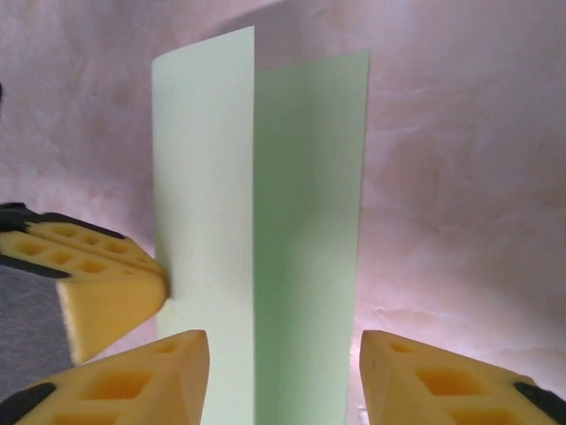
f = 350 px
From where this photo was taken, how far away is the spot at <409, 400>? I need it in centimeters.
6.1 cm.
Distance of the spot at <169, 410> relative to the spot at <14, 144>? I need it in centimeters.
46.0 cm.
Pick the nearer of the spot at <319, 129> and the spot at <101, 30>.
The spot at <319, 129>.
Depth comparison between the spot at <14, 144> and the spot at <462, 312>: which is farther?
The spot at <14, 144>.
